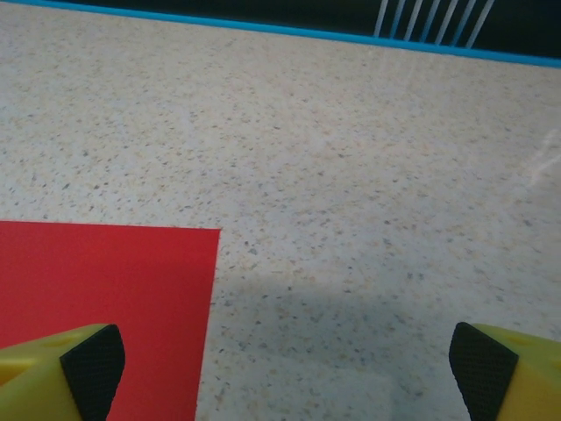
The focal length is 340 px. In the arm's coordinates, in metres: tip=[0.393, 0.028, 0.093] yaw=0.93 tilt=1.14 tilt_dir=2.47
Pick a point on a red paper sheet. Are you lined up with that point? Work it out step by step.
Red paper sheet: pixel (71, 275)
Going straight down, the gripper lands at: (274, 403)
Offset right in the picture ≈ -0.115 m
Offset up in the picture ≈ 0.063 m
Picture right, in the arm's axes = (cos(yaw), sin(yaw)) = (cos(0.93), sin(0.93)) = (0.598, 0.802)
Picture up, in the arm's axes = (-sin(yaw), cos(yaw)) = (-0.802, 0.598)
Move = offset right * picture right + offset up * picture up = -0.115 * (0.598, 0.802) + 0.063 * (-0.802, 0.598) = (-0.119, -0.055) m
New position = tip + move = (0.393, 0.028) + (-0.119, -0.055) = (0.274, -0.027) m
Length of the move = sqrt((-0.119)^2 + (-0.055)^2) = 0.131 m
Lined up (within 0.02 m)? 0.131 >= 0.02, so no
